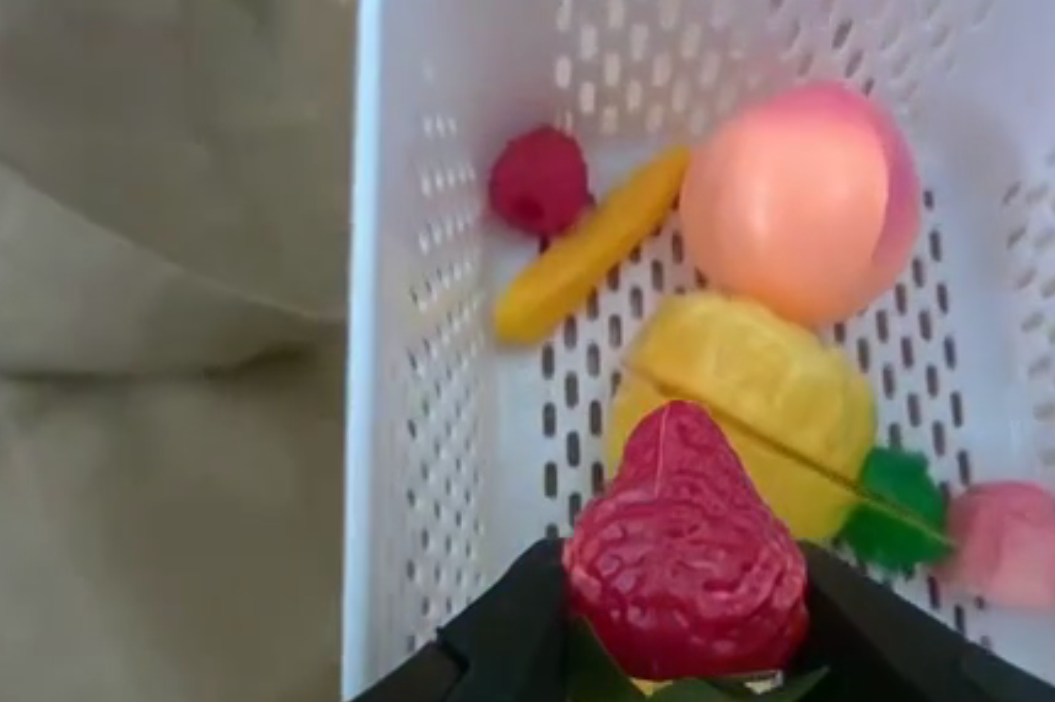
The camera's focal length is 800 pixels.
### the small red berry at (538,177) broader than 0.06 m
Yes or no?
No

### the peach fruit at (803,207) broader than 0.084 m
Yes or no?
No

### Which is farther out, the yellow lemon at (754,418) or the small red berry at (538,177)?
The small red berry

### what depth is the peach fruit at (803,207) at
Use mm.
161 mm

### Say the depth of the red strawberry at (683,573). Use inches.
3.4 in

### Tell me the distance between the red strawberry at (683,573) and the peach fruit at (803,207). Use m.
0.102 m

